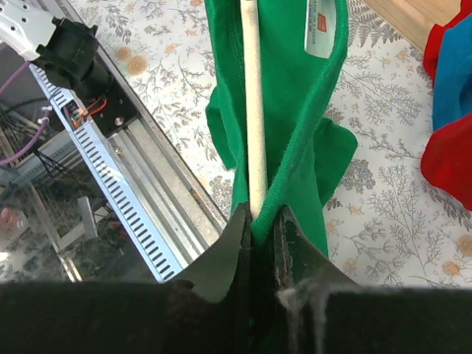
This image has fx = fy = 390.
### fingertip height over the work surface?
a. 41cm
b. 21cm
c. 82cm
a.

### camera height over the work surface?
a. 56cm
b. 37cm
a.

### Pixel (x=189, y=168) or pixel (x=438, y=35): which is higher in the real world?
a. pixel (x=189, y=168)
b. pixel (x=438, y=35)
b.

